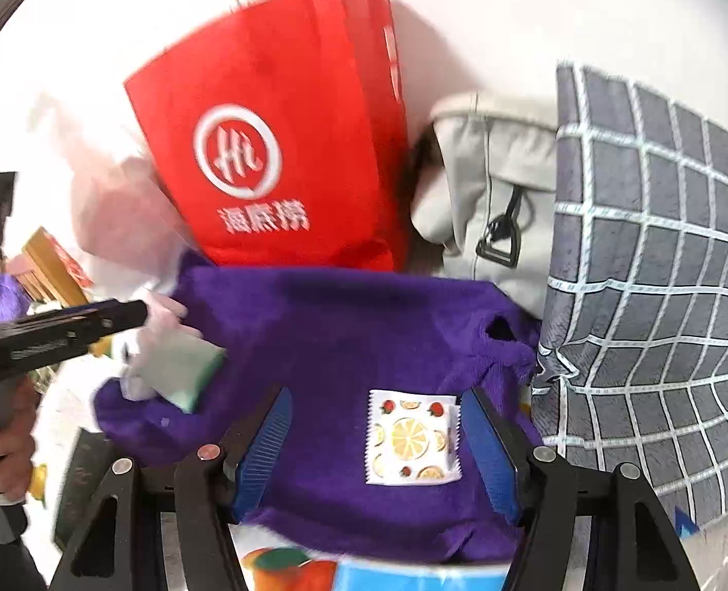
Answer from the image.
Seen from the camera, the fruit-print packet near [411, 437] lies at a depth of 18.7 cm.
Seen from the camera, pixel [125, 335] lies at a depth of 21.6 cm.
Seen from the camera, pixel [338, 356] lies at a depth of 25.1 cm.
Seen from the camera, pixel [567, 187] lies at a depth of 13.4 cm.
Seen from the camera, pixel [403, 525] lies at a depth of 14.7 cm.
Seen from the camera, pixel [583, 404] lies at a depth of 16.8 cm.
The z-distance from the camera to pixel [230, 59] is 16.5 cm.
